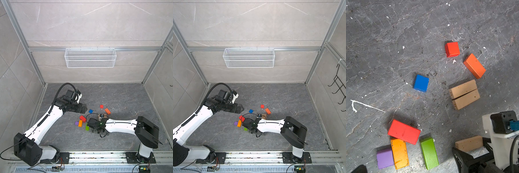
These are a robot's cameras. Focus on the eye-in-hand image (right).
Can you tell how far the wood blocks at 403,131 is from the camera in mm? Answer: 246
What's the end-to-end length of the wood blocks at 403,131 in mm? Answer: 61
